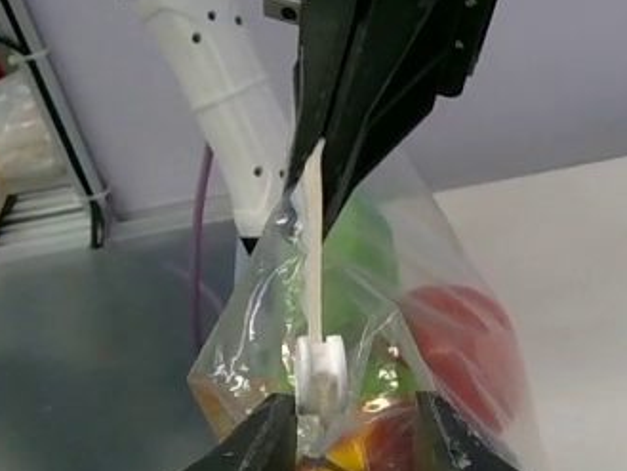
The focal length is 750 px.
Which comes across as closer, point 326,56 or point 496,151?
point 326,56

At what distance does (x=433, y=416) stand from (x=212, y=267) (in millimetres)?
717

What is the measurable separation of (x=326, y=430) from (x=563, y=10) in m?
0.759

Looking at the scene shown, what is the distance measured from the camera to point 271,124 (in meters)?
0.566

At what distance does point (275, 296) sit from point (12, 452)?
55.2 centimetres

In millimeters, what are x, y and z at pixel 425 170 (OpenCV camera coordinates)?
(139, -79, 923)

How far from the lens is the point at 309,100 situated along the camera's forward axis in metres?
0.226

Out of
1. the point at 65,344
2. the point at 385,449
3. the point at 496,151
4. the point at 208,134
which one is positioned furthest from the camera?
the point at 496,151

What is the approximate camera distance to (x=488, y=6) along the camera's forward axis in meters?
0.243

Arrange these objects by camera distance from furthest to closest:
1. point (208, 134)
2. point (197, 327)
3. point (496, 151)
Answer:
1. point (496, 151)
2. point (197, 327)
3. point (208, 134)

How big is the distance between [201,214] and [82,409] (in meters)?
0.264

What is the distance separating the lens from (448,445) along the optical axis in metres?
0.107

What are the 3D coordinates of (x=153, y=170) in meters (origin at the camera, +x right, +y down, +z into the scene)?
(-0.188, -0.075, 0.913)

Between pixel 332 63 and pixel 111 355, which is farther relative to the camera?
pixel 111 355

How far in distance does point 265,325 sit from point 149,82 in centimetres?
71.1

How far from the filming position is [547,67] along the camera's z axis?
852mm

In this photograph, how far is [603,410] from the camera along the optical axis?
1.804 feet

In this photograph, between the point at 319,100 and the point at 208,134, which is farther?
the point at 208,134

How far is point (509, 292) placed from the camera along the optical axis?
685mm

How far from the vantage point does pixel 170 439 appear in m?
0.628

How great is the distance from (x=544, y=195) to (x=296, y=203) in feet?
2.090

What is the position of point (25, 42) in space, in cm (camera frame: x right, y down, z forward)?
(-29.8, -19.8, 81.9)

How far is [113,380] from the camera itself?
0.708 metres
